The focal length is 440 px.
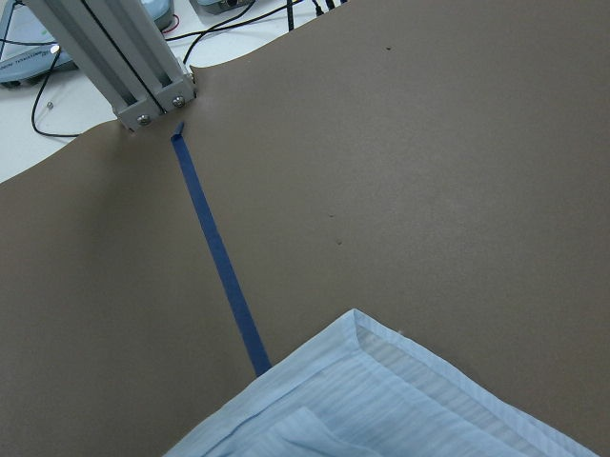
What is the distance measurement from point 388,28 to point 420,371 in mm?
279

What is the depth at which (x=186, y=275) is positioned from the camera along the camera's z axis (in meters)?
0.297

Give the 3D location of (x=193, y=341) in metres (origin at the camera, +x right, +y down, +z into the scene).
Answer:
(-0.069, 0.070, 0.272)

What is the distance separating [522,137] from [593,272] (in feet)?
0.320

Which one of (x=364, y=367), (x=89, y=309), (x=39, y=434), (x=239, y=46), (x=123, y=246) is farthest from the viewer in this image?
(x=239, y=46)

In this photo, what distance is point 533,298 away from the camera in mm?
235

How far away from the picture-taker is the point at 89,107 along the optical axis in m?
0.598

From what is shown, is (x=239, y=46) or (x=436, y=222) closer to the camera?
(x=436, y=222)

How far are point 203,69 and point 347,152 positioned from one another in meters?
0.167

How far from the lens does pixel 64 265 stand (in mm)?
329

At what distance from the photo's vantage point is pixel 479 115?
0.989 feet

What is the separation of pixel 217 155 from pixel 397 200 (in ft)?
0.481

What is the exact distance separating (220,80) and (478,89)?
0.213m

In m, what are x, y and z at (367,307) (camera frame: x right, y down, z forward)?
(0.036, 0.047, 0.256)

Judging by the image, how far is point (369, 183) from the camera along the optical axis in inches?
11.70

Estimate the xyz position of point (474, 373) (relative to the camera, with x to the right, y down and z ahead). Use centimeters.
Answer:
(8.5, 7.5, 22.4)

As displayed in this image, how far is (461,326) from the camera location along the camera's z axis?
237 mm

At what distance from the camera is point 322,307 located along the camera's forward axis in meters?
0.262

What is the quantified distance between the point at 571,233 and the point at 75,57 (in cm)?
34.1

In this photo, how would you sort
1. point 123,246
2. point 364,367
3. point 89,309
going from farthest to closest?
point 123,246 → point 89,309 → point 364,367

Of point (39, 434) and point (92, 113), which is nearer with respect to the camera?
point (39, 434)

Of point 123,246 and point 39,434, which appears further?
point 123,246

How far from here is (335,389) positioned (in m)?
0.236
